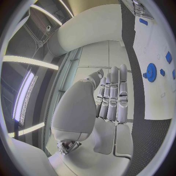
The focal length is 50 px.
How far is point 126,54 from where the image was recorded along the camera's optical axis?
963 millimetres

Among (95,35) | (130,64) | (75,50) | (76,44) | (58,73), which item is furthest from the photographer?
(75,50)

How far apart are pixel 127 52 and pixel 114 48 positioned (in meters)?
1.007

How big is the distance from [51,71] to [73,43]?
117.9 centimetres

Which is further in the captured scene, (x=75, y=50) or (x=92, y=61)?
(x=75, y=50)

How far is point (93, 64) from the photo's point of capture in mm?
1143

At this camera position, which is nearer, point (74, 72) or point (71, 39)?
point (71, 39)

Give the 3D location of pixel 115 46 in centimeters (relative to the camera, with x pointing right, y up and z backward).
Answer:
(74.0, 94.6, -110.2)

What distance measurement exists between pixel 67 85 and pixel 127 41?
1.727 meters

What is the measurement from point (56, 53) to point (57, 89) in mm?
1145

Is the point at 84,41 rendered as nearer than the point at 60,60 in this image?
Yes

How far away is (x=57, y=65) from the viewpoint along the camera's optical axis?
5.212 feet

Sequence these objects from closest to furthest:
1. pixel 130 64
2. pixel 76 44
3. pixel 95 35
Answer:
1. pixel 130 64
2. pixel 95 35
3. pixel 76 44

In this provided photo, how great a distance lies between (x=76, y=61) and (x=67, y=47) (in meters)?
0.552

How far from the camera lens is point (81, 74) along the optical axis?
1.162 m

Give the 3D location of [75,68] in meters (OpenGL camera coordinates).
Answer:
(-0.492, 0.591, -1.707)

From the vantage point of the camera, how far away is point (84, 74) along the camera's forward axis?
3.722ft

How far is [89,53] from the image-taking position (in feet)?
4.132

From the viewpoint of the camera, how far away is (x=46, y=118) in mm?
1309

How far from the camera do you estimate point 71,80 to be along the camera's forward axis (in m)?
1.605

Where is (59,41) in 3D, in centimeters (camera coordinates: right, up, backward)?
(-91.7, 114.7, -112.5)

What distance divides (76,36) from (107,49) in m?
0.889

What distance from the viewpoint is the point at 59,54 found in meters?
1.556
